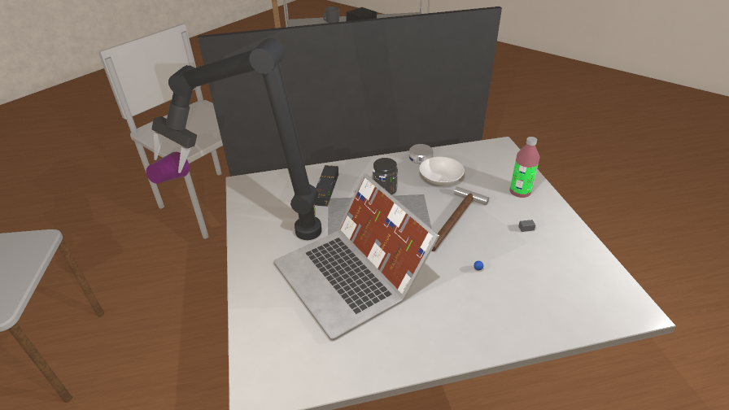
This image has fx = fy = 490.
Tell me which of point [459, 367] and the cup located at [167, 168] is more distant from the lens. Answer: cup located at [167, 168]
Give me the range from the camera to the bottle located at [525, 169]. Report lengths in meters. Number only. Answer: 1.52
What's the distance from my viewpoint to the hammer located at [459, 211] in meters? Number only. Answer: 1.50
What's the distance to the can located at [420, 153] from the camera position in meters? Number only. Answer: 1.74
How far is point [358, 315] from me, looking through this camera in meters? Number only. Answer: 1.22
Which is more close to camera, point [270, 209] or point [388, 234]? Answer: point [388, 234]
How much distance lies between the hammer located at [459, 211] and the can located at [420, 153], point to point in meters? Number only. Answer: 0.33
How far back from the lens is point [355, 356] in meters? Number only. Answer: 1.14
